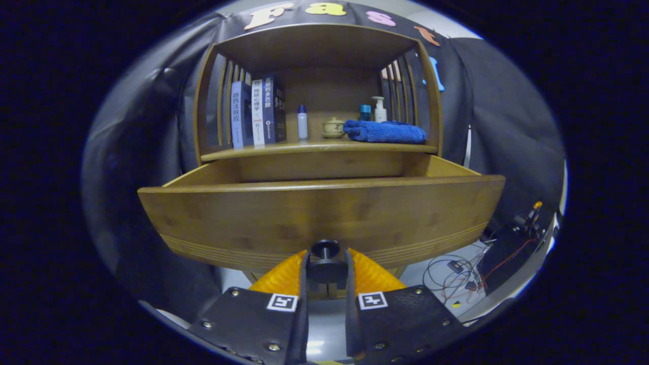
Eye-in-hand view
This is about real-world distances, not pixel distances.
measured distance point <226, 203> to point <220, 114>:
382 millimeters
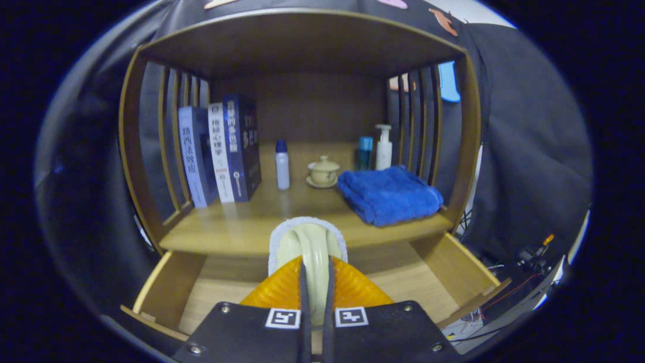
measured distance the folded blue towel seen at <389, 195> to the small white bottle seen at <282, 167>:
275 millimeters
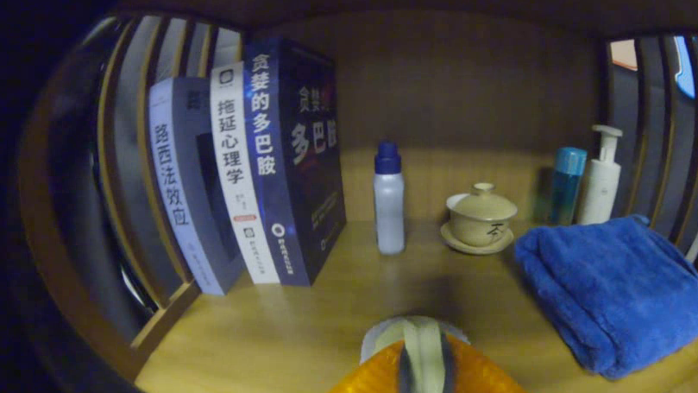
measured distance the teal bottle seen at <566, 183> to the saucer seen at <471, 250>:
160 millimeters
